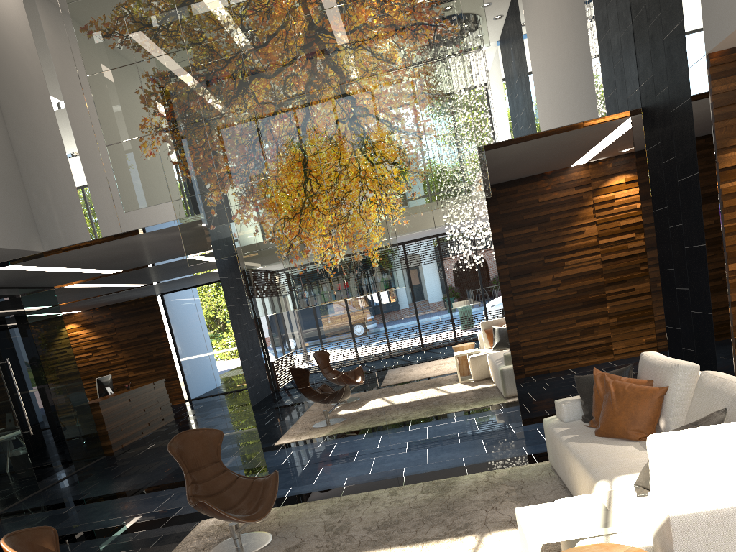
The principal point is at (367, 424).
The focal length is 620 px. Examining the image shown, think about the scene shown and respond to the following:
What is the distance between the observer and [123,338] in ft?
51.8

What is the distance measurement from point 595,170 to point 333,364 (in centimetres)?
498

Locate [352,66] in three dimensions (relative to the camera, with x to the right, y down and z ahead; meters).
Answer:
(-0.13, -2.93, 5.07)

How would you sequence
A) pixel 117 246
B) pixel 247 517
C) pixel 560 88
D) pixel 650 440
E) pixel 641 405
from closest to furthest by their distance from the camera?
pixel 650 440 → pixel 641 405 → pixel 247 517 → pixel 560 88 → pixel 117 246

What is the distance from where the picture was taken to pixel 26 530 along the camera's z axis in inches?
116

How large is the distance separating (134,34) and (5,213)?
219 centimetres

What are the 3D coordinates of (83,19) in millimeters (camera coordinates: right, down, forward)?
(-2374, -3384, 5177)

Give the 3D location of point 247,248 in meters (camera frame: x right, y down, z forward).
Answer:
(-1.06, -1.56, 5.47)

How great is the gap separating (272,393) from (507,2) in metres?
4.34

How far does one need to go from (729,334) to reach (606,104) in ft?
8.30

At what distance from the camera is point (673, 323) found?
5.95 metres

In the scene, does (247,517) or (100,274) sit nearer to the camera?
(247,517)

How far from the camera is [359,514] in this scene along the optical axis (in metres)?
4.85

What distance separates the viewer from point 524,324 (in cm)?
912

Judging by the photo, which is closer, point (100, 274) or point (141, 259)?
point (141, 259)

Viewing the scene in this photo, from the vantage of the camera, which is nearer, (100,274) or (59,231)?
(59,231)

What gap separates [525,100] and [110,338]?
1286 cm

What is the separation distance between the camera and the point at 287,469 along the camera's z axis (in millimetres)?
6804

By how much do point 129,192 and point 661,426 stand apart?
471 cm

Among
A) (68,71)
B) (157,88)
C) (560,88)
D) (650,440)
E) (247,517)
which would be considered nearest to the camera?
(650,440)

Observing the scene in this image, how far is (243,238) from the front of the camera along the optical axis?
5448mm

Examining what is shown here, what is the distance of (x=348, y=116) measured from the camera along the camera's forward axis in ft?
16.9

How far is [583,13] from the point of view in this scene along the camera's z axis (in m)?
5.63
